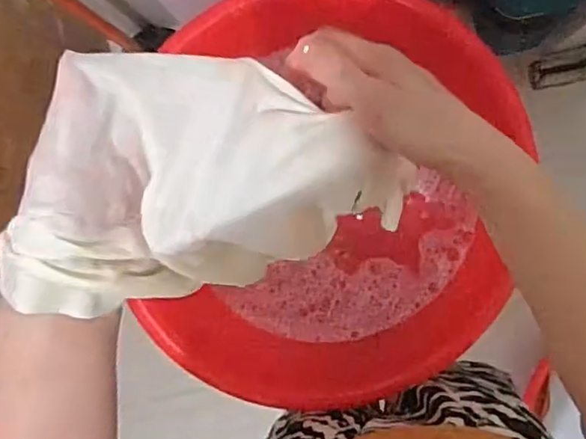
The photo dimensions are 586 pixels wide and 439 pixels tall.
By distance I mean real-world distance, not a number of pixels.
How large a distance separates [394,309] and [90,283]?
60.3 cm

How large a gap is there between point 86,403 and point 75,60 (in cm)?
17.5

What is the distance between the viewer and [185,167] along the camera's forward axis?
1.075 ft

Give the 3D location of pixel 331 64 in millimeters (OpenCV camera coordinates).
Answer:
(21, -82, 312)

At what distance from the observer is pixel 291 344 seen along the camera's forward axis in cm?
83.6

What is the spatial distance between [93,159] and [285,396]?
58.2 cm

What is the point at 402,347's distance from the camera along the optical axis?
0.81 metres

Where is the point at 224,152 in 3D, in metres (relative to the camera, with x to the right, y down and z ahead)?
(-0.033, -0.037, 0.326)

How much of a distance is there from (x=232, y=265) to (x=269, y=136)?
0.15 m

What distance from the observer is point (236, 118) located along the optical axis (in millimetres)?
330

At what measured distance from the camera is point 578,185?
4.601ft

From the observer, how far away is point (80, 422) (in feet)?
1.16

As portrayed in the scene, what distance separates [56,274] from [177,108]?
0.10 metres

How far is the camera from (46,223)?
1.022 ft

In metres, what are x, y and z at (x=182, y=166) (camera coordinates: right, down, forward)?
(-0.053, -0.029, 0.328)

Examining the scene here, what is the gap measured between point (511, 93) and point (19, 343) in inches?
23.88

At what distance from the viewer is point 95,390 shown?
0.36 m

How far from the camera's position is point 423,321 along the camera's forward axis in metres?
0.80
